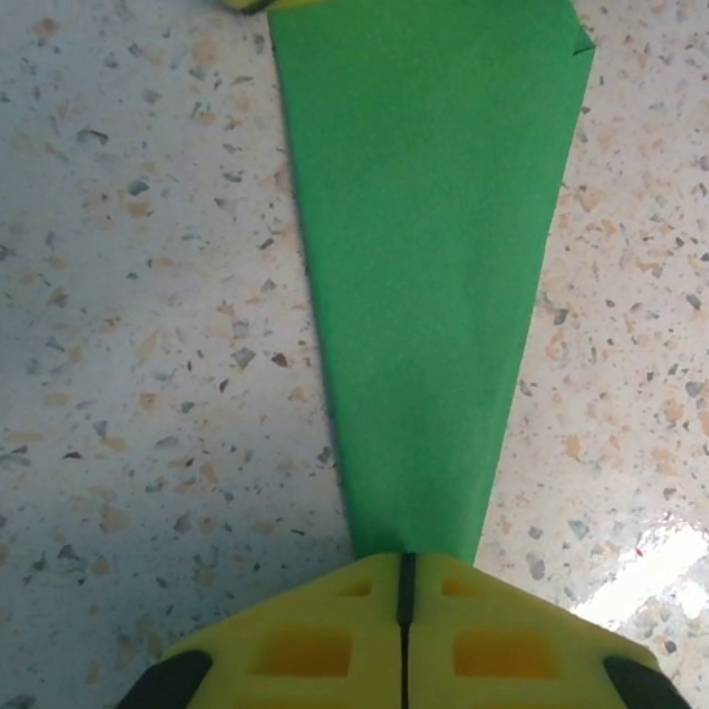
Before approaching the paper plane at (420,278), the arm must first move 0.1 in to the right and 1.6 in up.
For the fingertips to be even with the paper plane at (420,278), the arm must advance 1.1 in.
